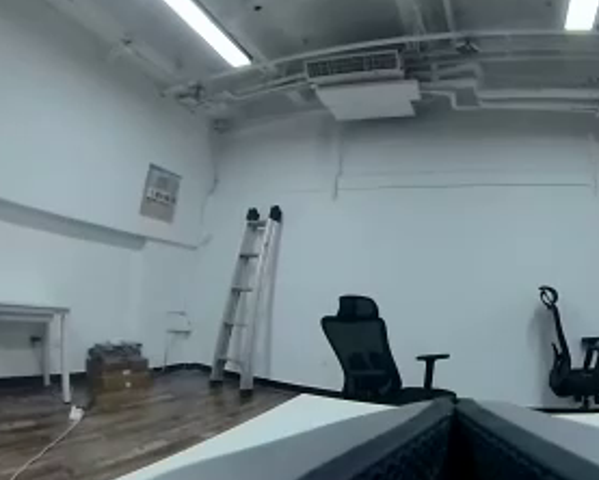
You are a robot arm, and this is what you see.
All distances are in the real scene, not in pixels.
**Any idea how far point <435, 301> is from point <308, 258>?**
Roughly 1.36 meters in a straight line.

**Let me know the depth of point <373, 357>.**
2.04 meters or so.

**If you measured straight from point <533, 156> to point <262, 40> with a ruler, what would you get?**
About 2.84 meters, straight-line.

